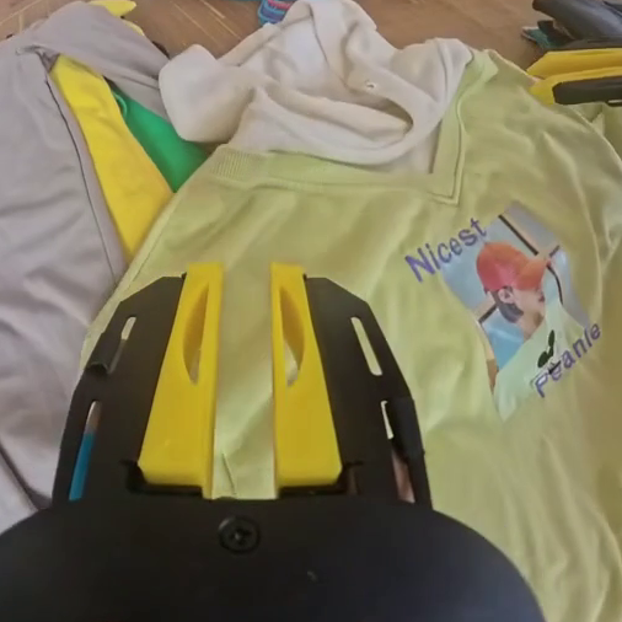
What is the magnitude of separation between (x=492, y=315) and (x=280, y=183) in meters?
0.180

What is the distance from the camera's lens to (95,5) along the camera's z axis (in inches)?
8.70

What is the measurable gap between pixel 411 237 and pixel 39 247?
0.272m

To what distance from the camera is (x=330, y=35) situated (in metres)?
0.294

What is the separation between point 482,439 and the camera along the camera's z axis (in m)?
0.237

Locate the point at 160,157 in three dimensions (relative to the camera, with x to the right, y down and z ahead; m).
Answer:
(-0.120, -0.122, 0.243)

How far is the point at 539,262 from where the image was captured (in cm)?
25.9

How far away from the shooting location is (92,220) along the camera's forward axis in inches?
8.04

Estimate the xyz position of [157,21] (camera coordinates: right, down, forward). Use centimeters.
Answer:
(-20.4, -40.6, 34.5)

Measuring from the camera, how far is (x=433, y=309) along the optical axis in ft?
0.725

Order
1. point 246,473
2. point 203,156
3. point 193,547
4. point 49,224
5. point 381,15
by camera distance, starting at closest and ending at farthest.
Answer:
point 193,547 → point 246,473 → point 49,224 → point 203,156 → point 381,15

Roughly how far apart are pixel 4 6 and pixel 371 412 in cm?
110.6

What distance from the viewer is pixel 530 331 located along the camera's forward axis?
253 mm

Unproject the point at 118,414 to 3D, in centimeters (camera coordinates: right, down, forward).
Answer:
(-4.1, 2.4, 6.8)

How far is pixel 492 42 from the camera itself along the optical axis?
371 millimetres

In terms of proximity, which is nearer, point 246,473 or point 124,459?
point 124,459

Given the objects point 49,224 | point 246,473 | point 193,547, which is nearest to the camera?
point 193,547

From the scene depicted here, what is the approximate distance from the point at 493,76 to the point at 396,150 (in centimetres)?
21.6

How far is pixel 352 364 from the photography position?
0.088 metres

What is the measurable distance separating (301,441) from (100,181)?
238mm

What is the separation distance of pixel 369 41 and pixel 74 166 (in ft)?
1.013

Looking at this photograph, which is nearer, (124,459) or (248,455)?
(124,459)

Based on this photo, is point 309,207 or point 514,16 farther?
point 514,16
